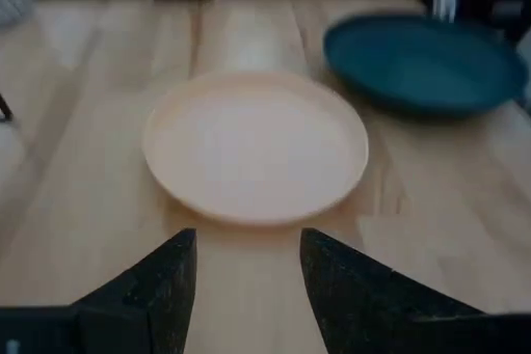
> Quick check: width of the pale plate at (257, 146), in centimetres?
18.4 cm
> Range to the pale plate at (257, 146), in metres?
0.297 m
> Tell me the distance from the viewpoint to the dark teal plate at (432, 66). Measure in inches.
14.9 in
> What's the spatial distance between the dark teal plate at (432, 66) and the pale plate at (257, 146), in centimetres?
24.4 cm
